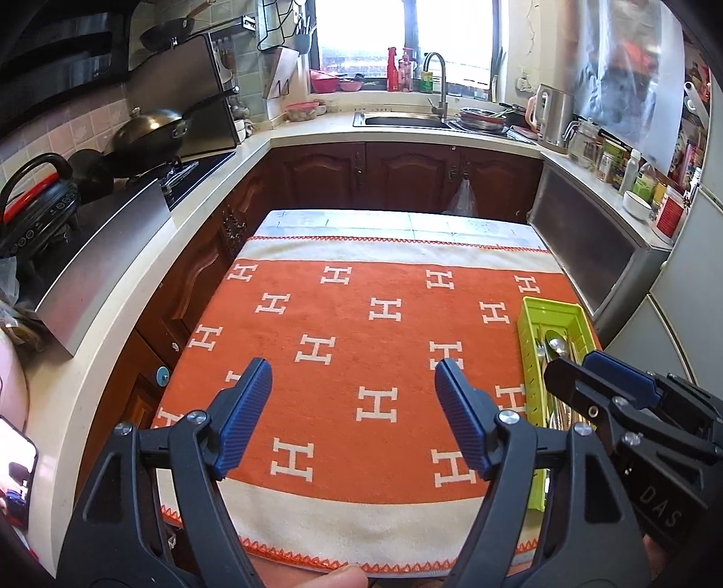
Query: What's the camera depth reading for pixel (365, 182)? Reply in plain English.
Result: 40.4 in.
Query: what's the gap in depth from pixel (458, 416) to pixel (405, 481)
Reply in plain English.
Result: 5.8 in.
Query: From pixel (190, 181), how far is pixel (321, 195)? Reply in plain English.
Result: That's roughly 21.6 in.
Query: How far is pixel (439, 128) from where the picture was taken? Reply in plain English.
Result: Looks like 39.4 in.
